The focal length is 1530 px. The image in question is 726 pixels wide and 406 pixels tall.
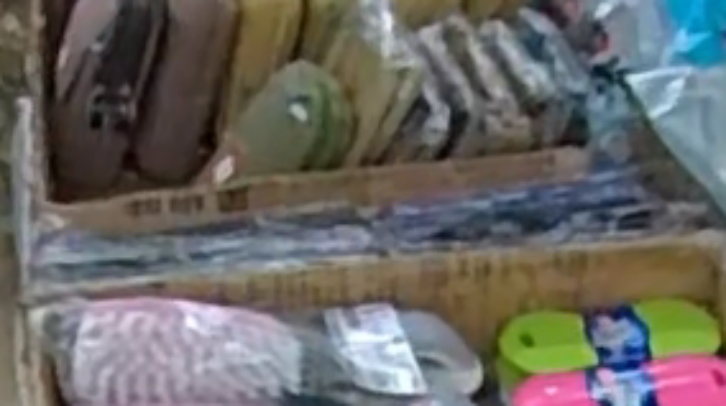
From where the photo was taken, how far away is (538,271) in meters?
1.084

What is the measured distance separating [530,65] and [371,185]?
0.526ft

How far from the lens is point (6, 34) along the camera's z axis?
263.7 cm

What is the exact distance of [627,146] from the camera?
124.5 centimetres

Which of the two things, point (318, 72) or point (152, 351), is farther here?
point (318, 72)

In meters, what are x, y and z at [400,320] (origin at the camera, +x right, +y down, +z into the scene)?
(0.025, 0.080, 1.055)

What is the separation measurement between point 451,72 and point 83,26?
33.0 cm

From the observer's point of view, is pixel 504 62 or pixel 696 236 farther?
pixel 504 62

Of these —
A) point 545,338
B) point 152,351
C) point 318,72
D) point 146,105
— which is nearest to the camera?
point 152,351

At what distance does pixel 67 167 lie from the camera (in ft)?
4.529

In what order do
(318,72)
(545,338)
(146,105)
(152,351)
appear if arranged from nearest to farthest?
(152,351) < (545,338) < (318,72) < (146,105)

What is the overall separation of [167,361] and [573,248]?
30.6 cm

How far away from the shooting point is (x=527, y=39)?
1.228 m

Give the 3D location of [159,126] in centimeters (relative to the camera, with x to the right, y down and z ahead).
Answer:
(-17.7, -6.7, 132.5)

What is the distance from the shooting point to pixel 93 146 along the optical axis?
53.13 inches

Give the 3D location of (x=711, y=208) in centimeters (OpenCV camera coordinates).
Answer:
(25.0, 0.3, 112.1)

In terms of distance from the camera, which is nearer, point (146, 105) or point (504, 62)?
point (504, 62)

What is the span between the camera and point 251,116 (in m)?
1.178

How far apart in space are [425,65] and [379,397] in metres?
0.309

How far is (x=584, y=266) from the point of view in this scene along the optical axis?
1082 mm

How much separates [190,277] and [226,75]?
0.269 meters

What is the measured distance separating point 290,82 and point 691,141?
30.2cm

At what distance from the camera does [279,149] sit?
1177 mm
